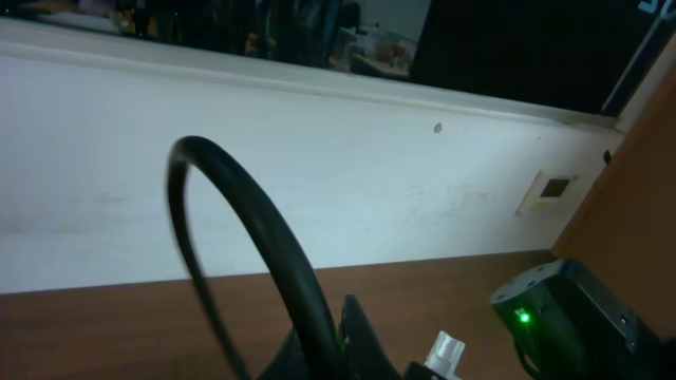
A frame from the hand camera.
The camera sees the spot at pixel (483, 107) at a depth of 0.658 m.
Checking the spot at pixel (224, 236) against the spot at pixel (400, 286), the one with less depth is the spot at pixel (224, 236).
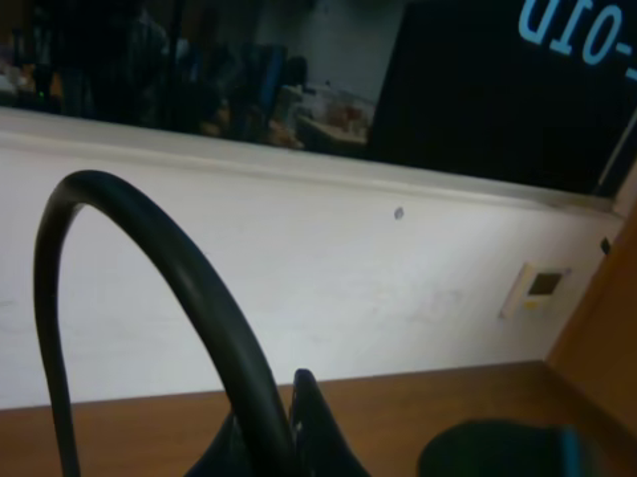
The camera sees the spot at pixel (445, 24) at a depth of 0.633 m.
Checking the white wall at (262, 265) against the spot at pixel (599, 235), the one with less depth is the white wall at (262, 265).
